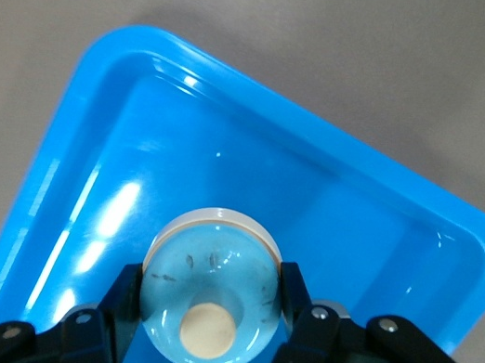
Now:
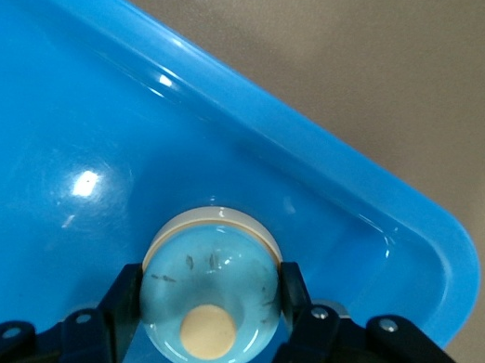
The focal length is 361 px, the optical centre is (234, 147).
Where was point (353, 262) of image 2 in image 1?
[414, 254]
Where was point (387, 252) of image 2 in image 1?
[440, 244]
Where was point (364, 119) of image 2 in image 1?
[420, 151]
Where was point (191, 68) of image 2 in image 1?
[312, 131]
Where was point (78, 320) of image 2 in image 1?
on the gripper
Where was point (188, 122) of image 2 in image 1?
[294, 160]
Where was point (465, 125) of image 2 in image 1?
out of view
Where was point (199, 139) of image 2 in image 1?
[302, 172]
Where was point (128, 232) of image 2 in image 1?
hidden
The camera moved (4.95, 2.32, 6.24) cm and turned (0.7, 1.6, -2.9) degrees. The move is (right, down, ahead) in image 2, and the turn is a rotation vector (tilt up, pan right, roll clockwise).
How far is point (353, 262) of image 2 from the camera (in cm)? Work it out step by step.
In image 1: (414, 254)
Lens distortion: small
With the camera's turn undone = (414, 254) rotated by (-0.7, -1.6, 2.9) degrees = (397, 266)
Disparity in x = 397 - 353 = 44 px
Pixels from centre = 397 - 234 = 163 px
Depth = (focal length · move right - pixels from centre · move ahead) / disparity = (361 · 4.95 - 163 · 6.24) / 44 = (1786.95 - 1017.12) / 44 = 769.83 / 44 = 17.5 cm
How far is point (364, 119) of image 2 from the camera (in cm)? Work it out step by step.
In image 1: (420, 151)
Lens distortion: small
With the camera's turn undone = (420, 151) rotated by (-0.7, -1.6, 2.9) degrees = (407, 164)
Disparity in y = 164 - 119 = 45 px
Pixels from centre = 164 - 147 = 17 px
Depth = (focal length · move down - pixels from centre · move ahead) / disparity = (361 · 2.32 - 17 · 6.24) / 45 = (837.52 - 106.08) / 45 = 731.44 / 45 = 16.3 cm
